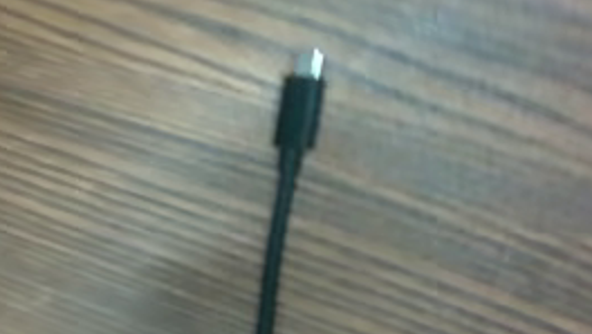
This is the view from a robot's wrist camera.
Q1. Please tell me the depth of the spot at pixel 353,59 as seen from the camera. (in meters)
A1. Roughly 0.212 meters from the viewpoint.

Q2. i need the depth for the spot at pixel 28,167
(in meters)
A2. Close to 0.212 meters.

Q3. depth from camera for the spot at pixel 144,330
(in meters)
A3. Maybe 0.213 meters.

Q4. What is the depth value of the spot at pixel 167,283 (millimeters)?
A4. The camera is 213 millimeters from the spot at pixel 167,283.

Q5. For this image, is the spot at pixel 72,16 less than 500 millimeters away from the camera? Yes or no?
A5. Yes

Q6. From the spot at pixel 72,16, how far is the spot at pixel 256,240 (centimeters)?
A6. They're about 8.6 centimeters apart.

